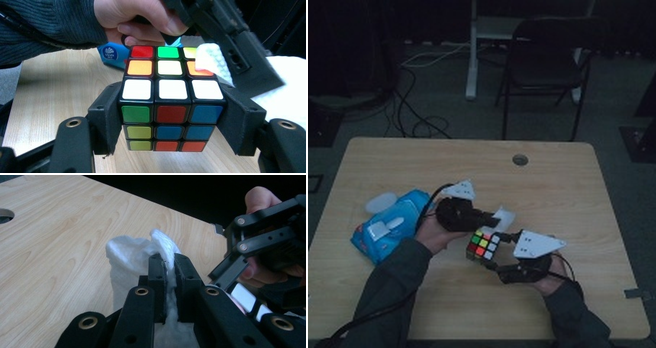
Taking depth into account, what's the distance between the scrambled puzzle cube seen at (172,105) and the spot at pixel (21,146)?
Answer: Best guess: 20.8 centimeters.
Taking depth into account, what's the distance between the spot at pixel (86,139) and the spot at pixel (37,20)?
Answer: Best guess: 16.5 centimeters.
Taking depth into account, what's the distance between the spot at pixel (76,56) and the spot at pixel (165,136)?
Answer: Best guess: 31.8 centimeters.
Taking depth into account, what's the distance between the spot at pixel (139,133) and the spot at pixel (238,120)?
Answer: Best guess: 5.4 centimeters.
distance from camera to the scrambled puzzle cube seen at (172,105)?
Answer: Maybe 7.8 centimeters.
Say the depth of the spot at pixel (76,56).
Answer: 34.3 centimeters.
